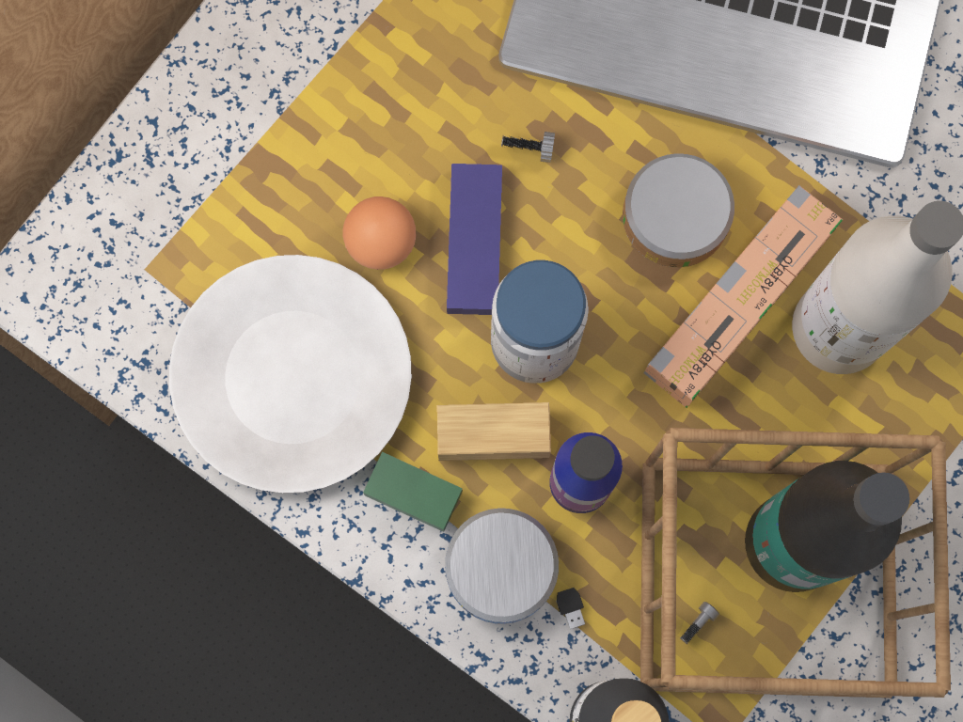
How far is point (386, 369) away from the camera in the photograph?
53.25 inches

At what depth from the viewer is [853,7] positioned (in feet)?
4.63

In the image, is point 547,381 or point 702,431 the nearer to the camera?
point 702,431

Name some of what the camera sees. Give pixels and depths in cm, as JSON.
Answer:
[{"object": "box", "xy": [742, 296], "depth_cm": 134.0}, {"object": "can", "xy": [678, 210], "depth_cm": 135.6}]

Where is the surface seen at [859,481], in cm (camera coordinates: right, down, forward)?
(24.1, 7.7, 111.8)

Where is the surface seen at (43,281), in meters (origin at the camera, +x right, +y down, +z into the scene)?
(-0.345, -0.063, 1.380)

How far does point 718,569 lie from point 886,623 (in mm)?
132

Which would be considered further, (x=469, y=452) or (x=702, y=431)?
(x=469, y=452)

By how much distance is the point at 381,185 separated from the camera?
1396 mm

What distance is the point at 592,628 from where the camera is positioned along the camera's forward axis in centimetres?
132.9

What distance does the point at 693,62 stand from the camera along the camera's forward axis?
1.40m

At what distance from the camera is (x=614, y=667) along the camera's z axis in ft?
4.35

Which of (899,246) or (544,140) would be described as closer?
(899,246)

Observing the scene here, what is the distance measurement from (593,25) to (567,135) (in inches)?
3.62

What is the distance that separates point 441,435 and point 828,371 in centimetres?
30.8

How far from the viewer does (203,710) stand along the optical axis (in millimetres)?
2021

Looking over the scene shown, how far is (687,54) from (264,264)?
0.38 meters

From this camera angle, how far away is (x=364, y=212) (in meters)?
1.34
